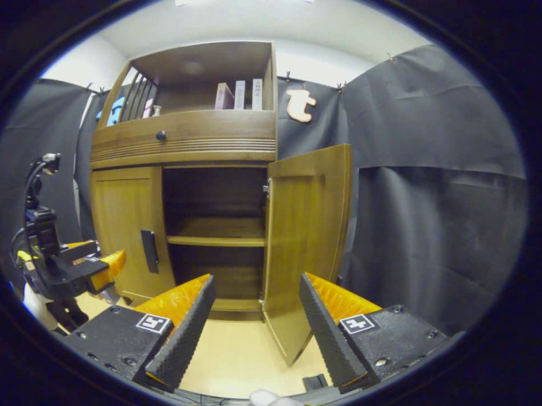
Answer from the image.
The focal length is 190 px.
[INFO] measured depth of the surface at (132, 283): 32.0 cm
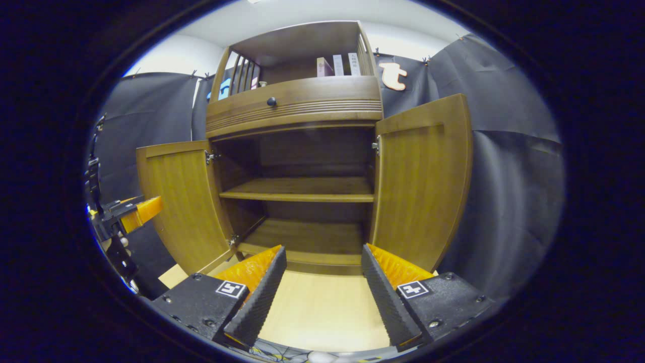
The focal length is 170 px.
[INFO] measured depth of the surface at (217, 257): 39.2 cm
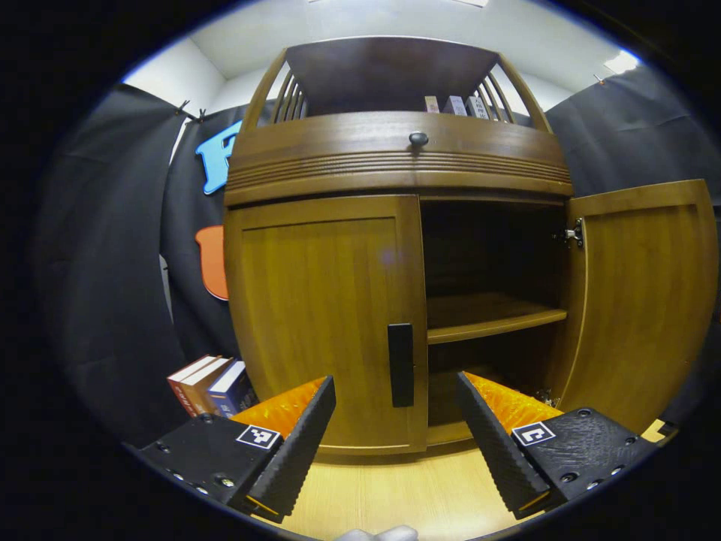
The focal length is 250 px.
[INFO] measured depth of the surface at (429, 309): 46.0 cm
